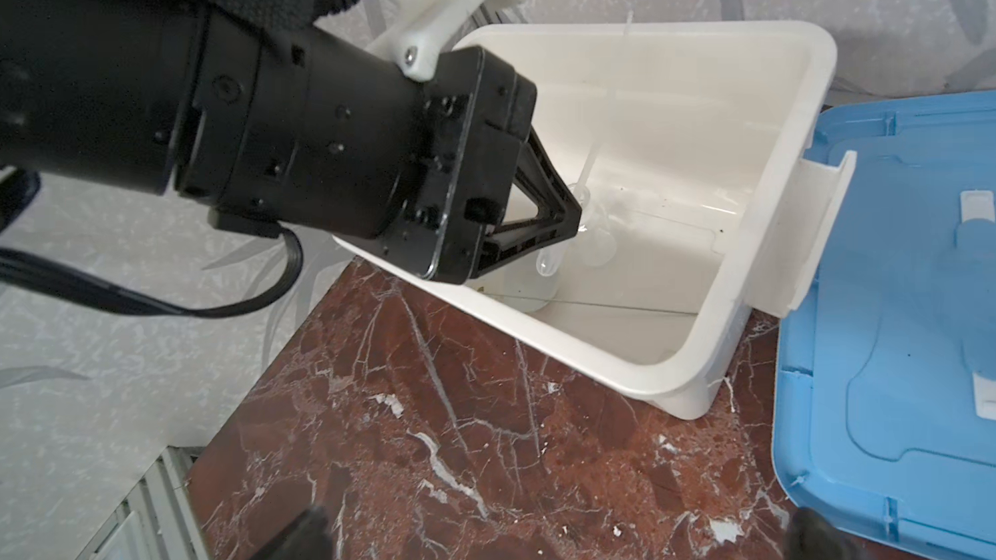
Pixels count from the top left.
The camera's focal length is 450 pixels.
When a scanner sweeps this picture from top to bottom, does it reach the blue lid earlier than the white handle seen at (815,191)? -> no
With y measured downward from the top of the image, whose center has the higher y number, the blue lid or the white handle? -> the blue lid
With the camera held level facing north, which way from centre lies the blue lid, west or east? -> east
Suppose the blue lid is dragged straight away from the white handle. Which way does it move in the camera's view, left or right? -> right
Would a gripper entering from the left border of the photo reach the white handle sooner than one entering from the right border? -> no
